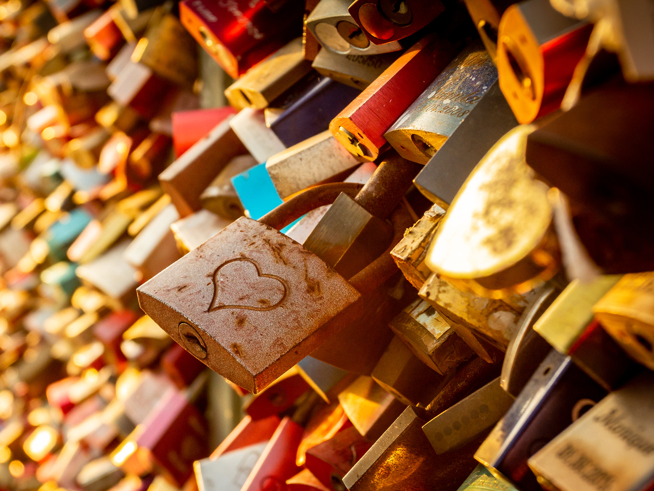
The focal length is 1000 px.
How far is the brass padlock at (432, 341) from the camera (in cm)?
26.2
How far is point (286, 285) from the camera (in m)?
0.258
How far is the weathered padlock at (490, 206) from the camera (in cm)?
21.4
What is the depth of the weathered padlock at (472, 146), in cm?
24.1
